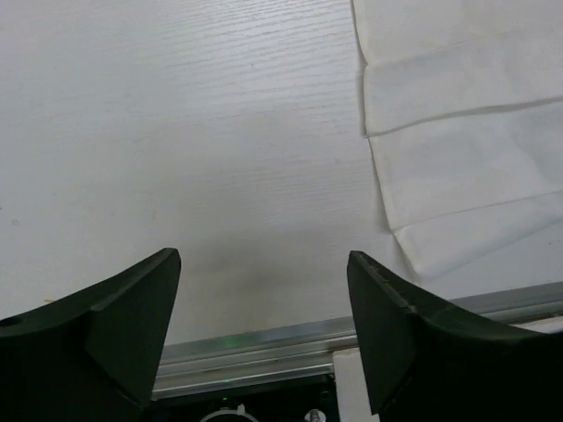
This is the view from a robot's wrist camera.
Query: Is the spot at (26, 225) nearer the camera than the spot at (63, 330) is?
Result: No.
Query: Report the depth value at the metal rail at (263, 348).
Result: About 31.5 cm.
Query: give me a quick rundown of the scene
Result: A pale tabletop fills most of the view, with a creased white cloth lying at the upper right. Two dark gripper fingers come in from the bottom corners. A metallic strip runs along the near edge of the table, with a dark area below it.
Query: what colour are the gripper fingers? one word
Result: Black
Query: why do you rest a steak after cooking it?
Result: Resting lets the juices settle so less runs out when you cut it.
Query: So how far away from us is the spot at (62, 318) in this picture?
Result: About 7.6 cm.
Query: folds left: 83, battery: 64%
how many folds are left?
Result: There are 83 folds left.
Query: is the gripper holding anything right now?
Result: No, the fingers are open with nothing between them.
